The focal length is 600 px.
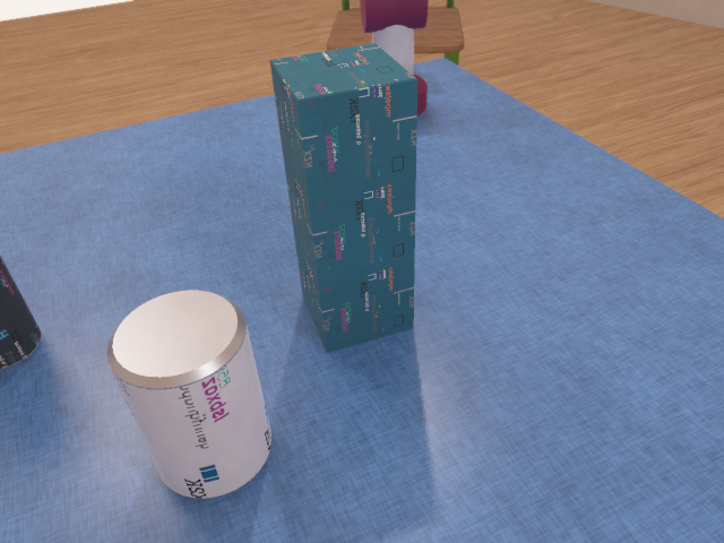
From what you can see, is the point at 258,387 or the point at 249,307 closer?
the point at 258,387

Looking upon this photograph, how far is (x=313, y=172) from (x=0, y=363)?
288 millimetres

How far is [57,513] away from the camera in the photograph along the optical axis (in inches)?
14.25

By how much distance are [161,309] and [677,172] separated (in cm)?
216.2

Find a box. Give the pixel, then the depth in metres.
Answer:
(351, 188), 0.373 metres

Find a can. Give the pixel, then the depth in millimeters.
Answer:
(194, 391), 303 millimeters

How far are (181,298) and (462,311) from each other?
0.233m

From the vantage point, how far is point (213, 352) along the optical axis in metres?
0.309

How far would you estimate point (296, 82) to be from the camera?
1.140 feet

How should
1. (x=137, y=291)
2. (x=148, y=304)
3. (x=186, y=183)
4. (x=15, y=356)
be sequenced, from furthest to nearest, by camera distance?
(x=186, y=183) → (x=137, y=291) → (x=15, y=356) → (x=148, y=304)

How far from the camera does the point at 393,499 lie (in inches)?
14.15

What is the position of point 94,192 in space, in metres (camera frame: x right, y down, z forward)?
(-0.294, -0.086, 0.656)

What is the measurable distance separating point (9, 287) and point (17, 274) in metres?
0.128

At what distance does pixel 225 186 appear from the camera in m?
0.656

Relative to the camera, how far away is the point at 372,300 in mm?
437

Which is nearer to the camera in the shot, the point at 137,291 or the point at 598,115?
the point at 137,291

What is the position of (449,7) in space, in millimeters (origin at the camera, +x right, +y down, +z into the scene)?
(316, -951, 2153)

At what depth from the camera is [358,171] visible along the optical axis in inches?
14.47

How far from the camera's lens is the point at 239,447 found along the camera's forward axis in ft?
1.135
